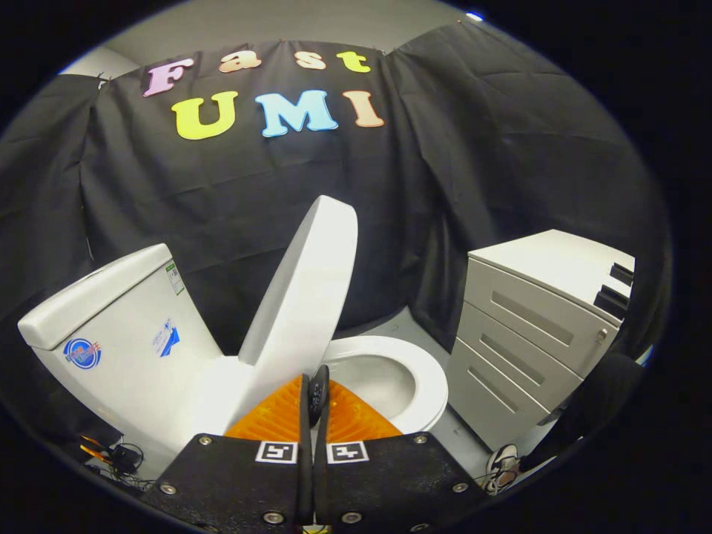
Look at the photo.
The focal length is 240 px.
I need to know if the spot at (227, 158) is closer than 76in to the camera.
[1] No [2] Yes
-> 2
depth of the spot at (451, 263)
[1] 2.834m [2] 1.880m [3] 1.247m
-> 3
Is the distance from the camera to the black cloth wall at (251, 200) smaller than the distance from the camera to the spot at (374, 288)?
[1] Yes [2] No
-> 1
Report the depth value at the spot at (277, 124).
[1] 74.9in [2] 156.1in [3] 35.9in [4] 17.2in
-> 3
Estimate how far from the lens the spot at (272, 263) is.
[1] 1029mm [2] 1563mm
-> 1
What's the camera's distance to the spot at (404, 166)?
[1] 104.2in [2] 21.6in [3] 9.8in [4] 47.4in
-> 4
